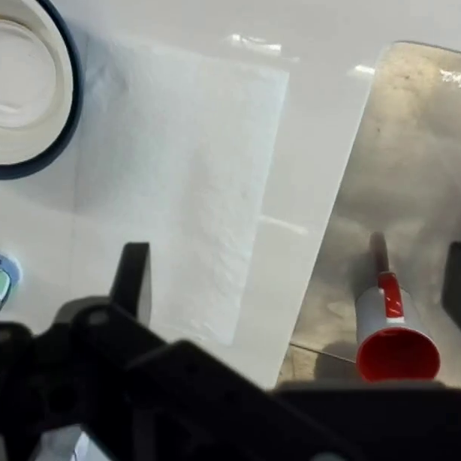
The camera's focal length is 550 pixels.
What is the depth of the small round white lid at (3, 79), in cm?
48.9
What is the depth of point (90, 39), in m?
0.492
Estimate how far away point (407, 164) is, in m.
0.659
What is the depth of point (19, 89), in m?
0.511
